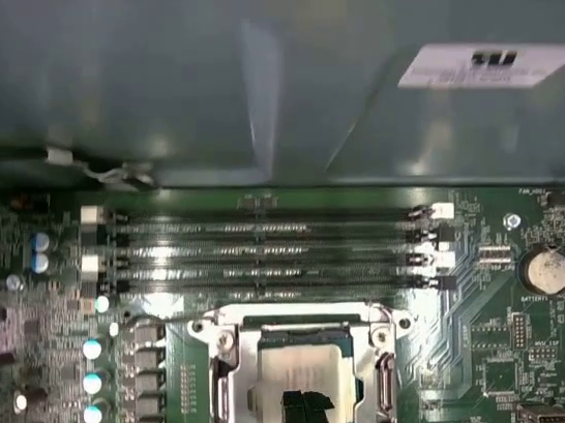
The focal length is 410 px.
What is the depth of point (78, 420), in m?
0.18
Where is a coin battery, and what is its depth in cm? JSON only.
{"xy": [547, 272], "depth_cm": 18.5}
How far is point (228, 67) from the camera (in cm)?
8.4
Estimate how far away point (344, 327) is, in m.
0.18
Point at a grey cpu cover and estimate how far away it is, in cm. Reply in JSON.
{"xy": [232, 356], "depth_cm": 18.2}
